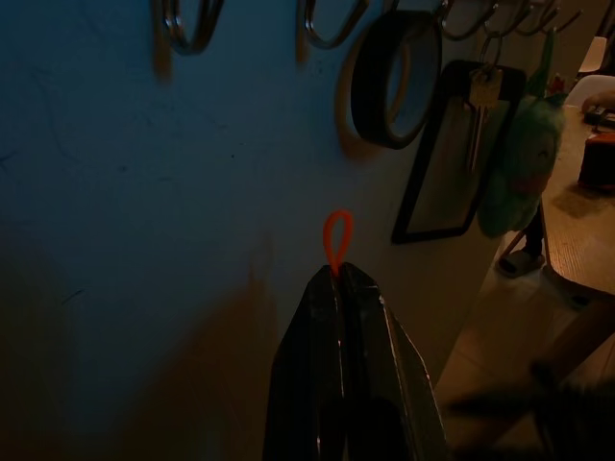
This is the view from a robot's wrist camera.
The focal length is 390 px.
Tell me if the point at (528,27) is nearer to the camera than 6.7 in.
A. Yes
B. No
B
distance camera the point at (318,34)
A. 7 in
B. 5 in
B
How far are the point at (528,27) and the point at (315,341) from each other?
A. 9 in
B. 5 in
A
